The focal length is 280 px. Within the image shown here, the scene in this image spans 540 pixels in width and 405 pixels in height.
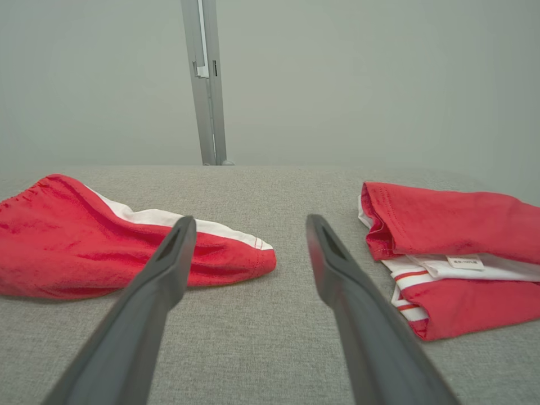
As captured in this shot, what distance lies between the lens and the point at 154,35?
621mm

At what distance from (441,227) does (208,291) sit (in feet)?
0.695

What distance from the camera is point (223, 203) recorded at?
34.8 centimetres

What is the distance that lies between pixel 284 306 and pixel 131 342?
0.180 metres

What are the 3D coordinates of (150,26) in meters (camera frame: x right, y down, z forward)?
(-0.277, -0.412, 0.611)

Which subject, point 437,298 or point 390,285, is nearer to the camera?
point 437,298

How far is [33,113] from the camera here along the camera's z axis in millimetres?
713

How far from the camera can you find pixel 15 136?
2.458 feet

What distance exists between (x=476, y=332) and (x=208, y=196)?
29.6cm

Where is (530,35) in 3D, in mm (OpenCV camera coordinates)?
(579, -371, 638)

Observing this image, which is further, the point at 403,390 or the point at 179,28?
the point at 179,28

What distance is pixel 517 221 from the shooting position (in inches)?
10.49

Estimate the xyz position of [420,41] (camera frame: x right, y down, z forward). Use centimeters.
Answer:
(33.8, -36.4, 64.8)

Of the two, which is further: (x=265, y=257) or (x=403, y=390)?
(x=265, y=257)

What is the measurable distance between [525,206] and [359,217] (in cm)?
16.2

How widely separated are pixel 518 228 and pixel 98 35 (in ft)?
2.752

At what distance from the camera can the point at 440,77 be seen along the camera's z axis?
68.7 cm

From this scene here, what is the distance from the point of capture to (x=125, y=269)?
0.218 meters

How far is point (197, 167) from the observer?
0.471 metres

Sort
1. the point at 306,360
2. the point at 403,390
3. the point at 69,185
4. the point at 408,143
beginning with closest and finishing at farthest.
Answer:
the point at 403,390 < the point at 306,360 < the point at 69,185 < the point at 408,143

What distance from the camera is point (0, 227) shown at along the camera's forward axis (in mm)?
245

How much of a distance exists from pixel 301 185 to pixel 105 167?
347 millimetres

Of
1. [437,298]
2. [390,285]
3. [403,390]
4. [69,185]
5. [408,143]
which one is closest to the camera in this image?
[403,390]
